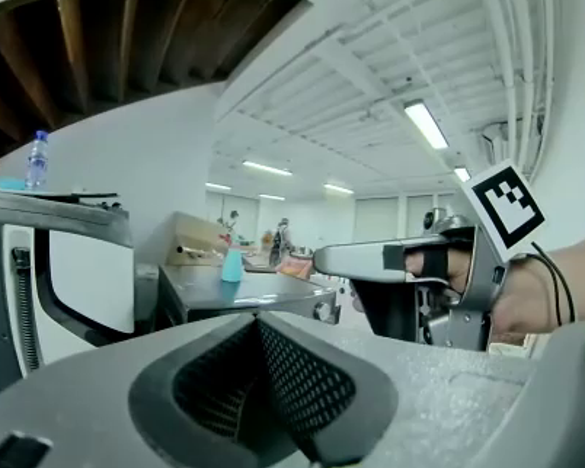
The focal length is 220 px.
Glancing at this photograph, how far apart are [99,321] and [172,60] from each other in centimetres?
177.6

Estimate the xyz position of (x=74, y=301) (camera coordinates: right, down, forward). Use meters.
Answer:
(-0.545, 0.202, 0.400)

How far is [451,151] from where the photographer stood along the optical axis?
333.8cm

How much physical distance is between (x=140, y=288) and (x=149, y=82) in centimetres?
157.8

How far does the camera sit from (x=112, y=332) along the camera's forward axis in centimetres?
50.1

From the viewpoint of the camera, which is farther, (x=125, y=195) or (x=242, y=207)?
(x=242, y=207)

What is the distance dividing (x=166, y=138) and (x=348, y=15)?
172.1 centimetres

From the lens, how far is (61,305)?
14.55 inches

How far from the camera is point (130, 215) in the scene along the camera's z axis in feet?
4.904

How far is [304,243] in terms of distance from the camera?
5.458 metres

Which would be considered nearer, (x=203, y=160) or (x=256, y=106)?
(x=203, y=160)

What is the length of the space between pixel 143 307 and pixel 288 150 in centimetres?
356.6

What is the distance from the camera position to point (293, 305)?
745 millimetres

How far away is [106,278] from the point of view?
48.9cm

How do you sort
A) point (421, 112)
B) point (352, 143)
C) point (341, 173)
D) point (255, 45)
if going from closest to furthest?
point (255, 45), point (421, 112), point (352, 143), point (341, 173)

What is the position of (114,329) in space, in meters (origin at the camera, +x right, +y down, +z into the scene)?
(-0.507, 0.305, 0.507)

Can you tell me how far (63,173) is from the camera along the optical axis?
1057 mm

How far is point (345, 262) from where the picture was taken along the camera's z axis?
178 millimetres

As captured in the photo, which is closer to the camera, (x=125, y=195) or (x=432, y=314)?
(x=432, y=314)

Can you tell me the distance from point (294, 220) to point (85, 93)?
16.100 ft

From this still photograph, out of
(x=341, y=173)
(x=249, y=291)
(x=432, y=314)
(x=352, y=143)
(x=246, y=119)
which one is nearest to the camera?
(x=432, y=314)

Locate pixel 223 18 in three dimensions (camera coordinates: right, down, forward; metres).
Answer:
(-0.406, -1.417, 0.976)

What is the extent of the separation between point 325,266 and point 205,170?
2105 millimetres
